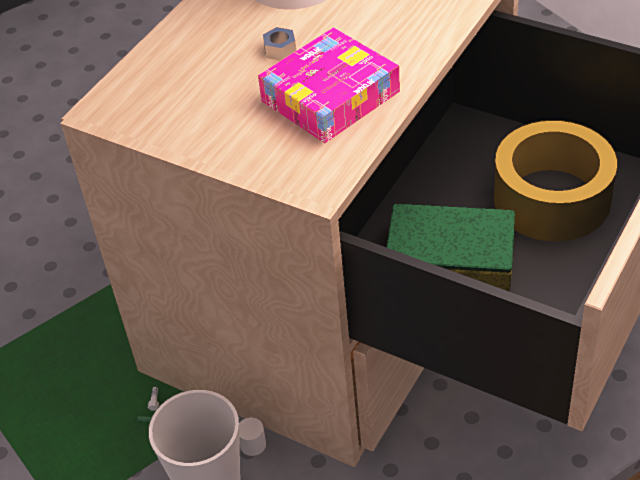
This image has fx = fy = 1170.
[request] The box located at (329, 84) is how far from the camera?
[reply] 90.2 cm
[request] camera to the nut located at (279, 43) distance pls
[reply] 98.6 cm
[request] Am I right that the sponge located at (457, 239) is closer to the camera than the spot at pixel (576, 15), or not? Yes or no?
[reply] yes
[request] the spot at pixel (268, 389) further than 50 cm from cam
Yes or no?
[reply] yes
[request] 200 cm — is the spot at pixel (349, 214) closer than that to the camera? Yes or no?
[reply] yes
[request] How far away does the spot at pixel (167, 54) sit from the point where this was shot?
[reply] 98.9 cm
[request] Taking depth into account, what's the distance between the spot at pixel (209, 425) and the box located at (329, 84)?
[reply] 34.2 cm
